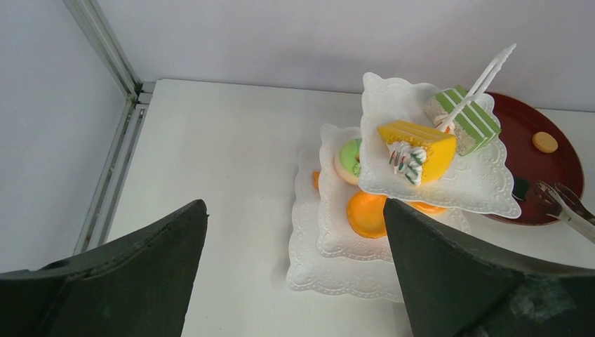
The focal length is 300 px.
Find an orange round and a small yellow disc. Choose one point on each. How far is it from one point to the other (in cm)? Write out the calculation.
Orange round: at (366, 215), depth ≈ 36.6 cm
Small yellow disc: at (544, 142), depth ≈ 62.0 cm
Difference in the image plane ≈ 44.2 cm
Depth difference = 62.0 − 36.6 = 25.4 cm
Distance = √(difference in the image plane² + depth difference²) = √(44.2² + 25.4²) = 51.0 cm
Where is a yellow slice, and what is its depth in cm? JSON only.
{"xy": [417, 144], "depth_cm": 25.4}
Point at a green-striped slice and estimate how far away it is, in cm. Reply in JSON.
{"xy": [466, 122], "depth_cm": 28.7}
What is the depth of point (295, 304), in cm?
45.8
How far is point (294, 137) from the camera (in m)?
0.589
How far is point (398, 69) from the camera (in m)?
0.596
